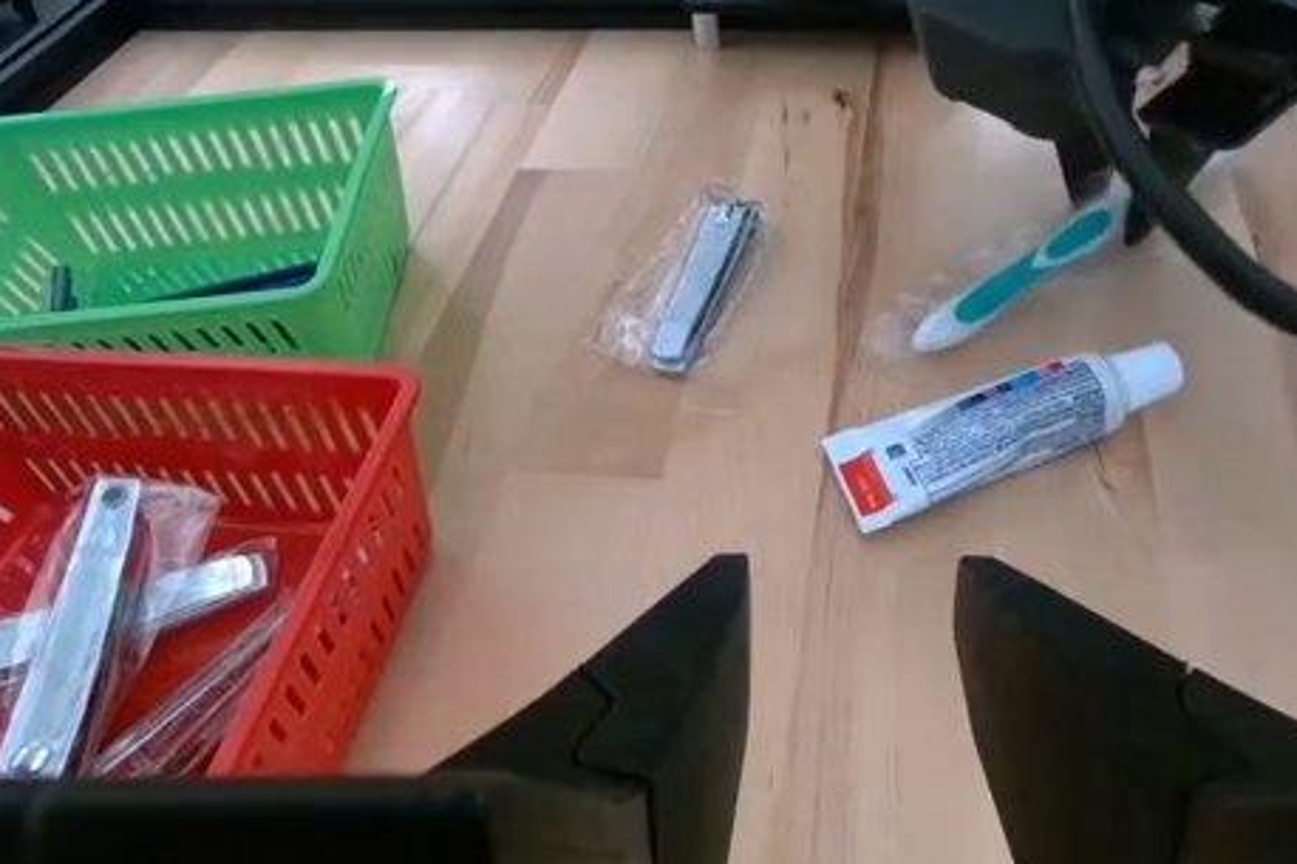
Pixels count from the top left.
Which way, left or right, should you tell someone standing in front of the camera and facing it to turn so the white toothpaste tube is straight ahead?
=> left
If a tool must reach the white toothpaste tube from the side not facing the wrapped nail clipper, is that right or left, from the camera's view?
=> right
A graduated filter darkens the photo progressively toward its top edge. Which of the wrapped nail clipper or the white toothpaste tube gets darkened more?
=> the wrapped nail clipper
